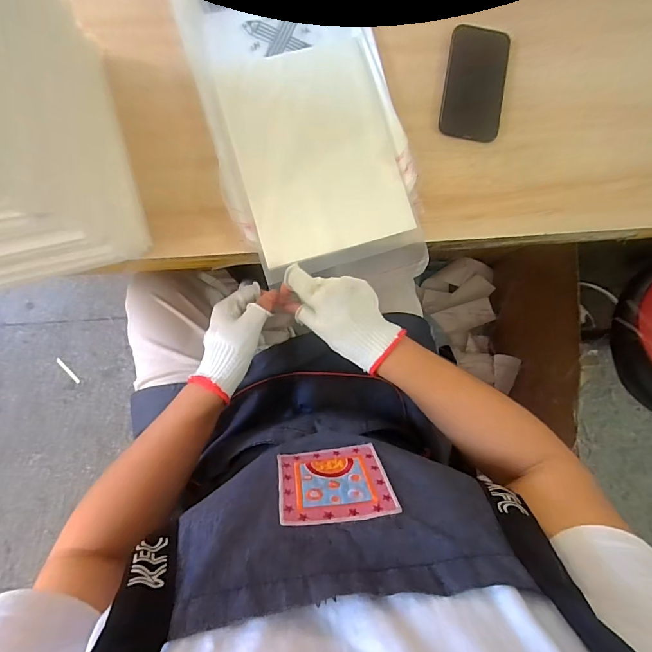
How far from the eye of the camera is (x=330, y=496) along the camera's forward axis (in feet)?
0.88

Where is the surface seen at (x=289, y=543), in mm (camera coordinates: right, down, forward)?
(-22, 132, 231)

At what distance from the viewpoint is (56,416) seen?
4.019 feet

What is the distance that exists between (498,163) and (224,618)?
539 mm

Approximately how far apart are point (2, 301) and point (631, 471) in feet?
7.13

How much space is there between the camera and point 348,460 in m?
0.31

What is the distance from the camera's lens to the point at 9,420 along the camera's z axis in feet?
3.96

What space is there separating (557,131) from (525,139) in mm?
44

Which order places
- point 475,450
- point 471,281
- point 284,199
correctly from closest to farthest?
point 475,450, point 284,199, point 471,281

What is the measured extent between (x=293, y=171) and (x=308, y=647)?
436 millimetres

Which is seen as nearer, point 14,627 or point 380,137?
point 14,627

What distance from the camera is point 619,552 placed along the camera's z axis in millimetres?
244

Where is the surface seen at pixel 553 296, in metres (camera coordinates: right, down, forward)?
(0.541, -0.071, 0.902)

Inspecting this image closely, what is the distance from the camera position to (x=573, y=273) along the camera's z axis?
838 millimetres

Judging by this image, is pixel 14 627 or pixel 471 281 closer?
pixel 14 627

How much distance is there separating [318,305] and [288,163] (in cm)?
18.5

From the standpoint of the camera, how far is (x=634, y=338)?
74.6 centimetres

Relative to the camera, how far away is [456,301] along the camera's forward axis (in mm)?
1193

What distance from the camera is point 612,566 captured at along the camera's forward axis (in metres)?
0.24

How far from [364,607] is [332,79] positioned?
51.7 cm

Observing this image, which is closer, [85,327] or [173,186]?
[173,186]

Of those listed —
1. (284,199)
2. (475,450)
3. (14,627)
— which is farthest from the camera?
(284,199)

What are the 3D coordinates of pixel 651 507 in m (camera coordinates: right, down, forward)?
(1.059, 0.589, 1.238)
